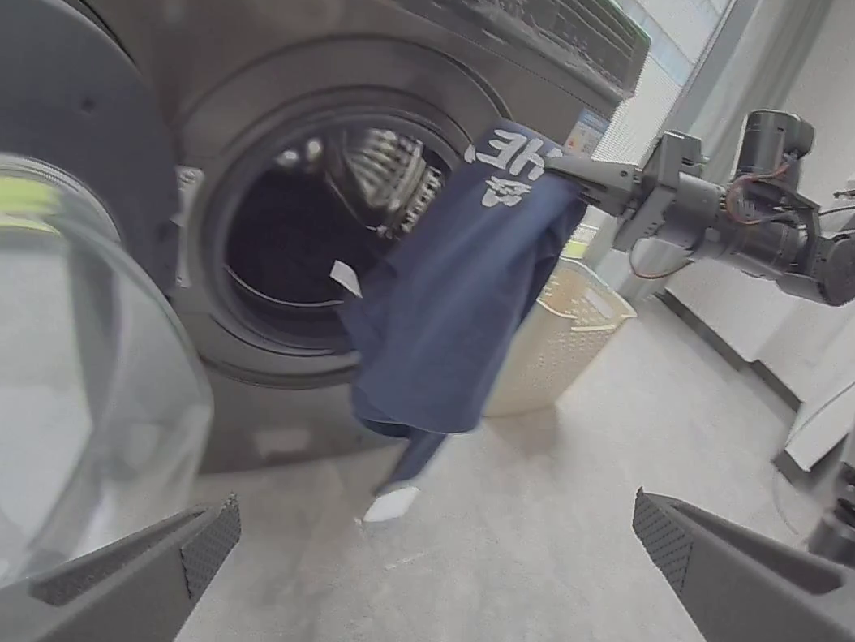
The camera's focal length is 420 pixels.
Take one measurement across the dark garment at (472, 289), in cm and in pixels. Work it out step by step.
Real size ≈ 12.8 cm
Edge pixels: (393, 249), (525, 316)
Apparent size = sqrt((525 - 393)^2 + (316 - 249)^2) = 148 px
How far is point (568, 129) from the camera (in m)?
0.49
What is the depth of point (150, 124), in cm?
22.2
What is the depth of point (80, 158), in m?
0.17
